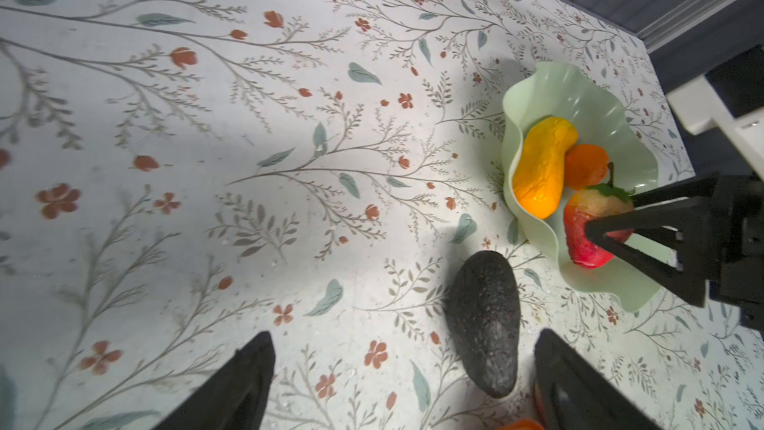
The gripper, to aim squarely at the mint-green fruit bowl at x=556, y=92, must move in the image up.
To grasp the strawberry, the jaws have to slide right.
Horizontally, the mint-green fruit bowl is offset from the gripper to the right.
Distance from the claw tips to the orange persimmon at x=587, y=158 is estimated at 297 mm.
Depth-wise, along the approach, the strawberry lies in front of the fingers by 148 mm.
